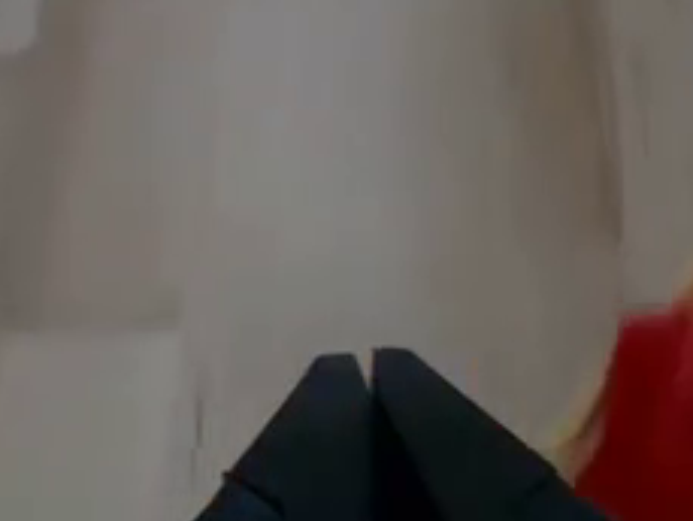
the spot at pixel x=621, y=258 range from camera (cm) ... 21.0
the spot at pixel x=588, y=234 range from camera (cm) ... 21.3
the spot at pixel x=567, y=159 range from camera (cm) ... 22.2
